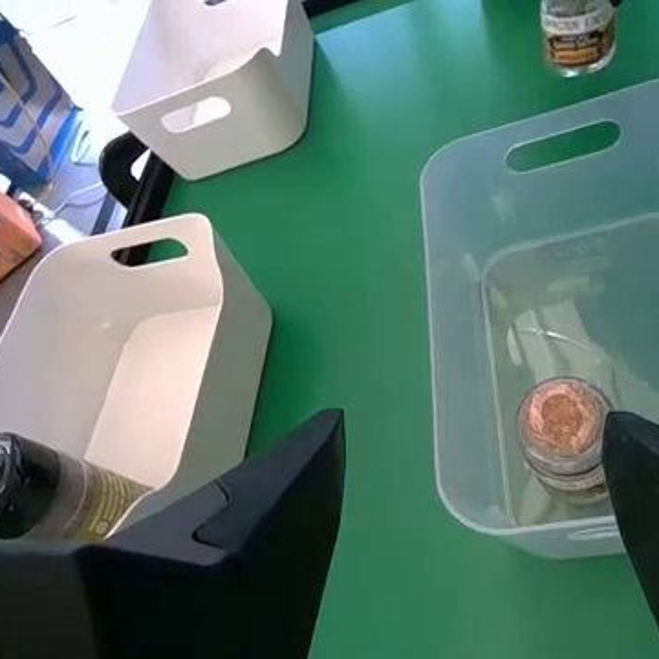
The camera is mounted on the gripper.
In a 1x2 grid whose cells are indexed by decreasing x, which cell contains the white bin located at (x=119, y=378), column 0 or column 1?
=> column 1
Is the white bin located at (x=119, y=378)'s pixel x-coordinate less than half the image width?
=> yes
